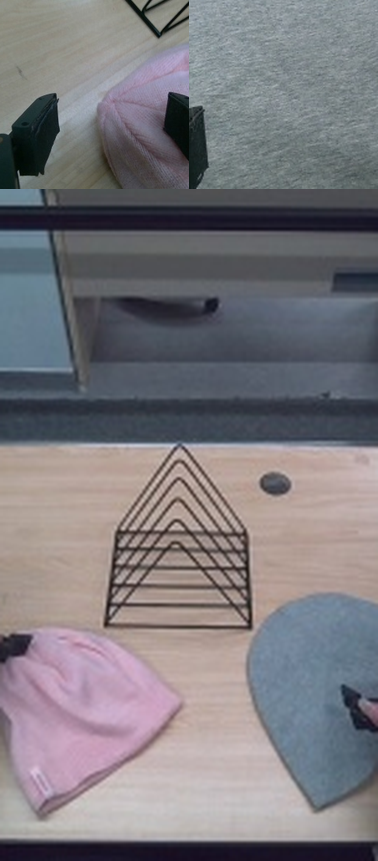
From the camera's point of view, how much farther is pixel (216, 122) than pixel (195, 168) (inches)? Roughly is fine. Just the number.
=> 2
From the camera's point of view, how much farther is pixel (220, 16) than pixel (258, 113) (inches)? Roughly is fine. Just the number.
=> 1
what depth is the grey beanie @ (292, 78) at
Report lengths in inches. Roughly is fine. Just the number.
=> 6
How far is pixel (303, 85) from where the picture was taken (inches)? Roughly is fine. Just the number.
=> 5
